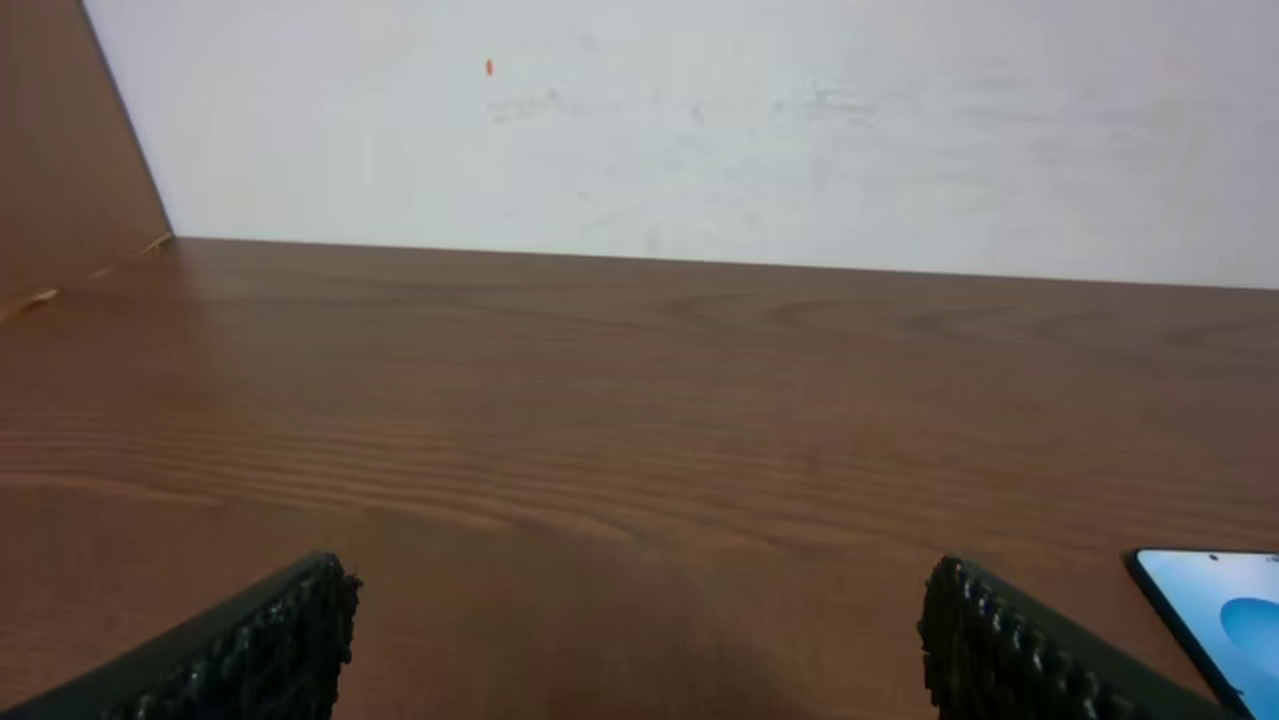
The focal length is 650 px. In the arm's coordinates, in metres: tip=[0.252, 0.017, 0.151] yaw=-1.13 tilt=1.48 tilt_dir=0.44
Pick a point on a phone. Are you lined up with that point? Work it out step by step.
Phone: at (1210, 589)
Where the gripper would land if lowered straight down: below the image
Offset right in the image ~ 0.254 m
Offset up in the image ~ 0.129 m
Image right, in the arm's axes = (cos(yaw), sin(yaw)) = (cos(-1.13), sin(-1.13)) = (0.427, -0.904)
Image up, in the arm's axes = (-sin(yaw), cos(yaw)) = (0.904, 0.427)
Move = offset right * image right + offset up * image up = 0.254 * (0.427, -0.904) + 0.129 * (0.904, 0.427) = (0.225, -0.175) m
New position = tip + move = (0.252, 0.017) + (0.225, -0.175) = (0.477, -0.158) m
Length of the move = sqrt(0.225**2 + (-0.175)**2) = 0.285 m
Lined up (within 0.02 m)? 0.285 >= 0.02, so no
